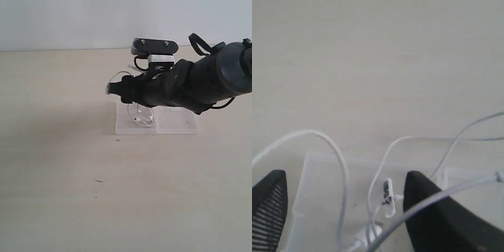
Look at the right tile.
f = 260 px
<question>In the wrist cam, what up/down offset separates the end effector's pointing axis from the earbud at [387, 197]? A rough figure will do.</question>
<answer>4 centimeters down</answer>
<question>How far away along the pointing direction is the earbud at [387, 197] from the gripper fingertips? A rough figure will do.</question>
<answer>5 centimeters</answer>
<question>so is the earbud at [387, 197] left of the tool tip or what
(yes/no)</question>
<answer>no</answer>
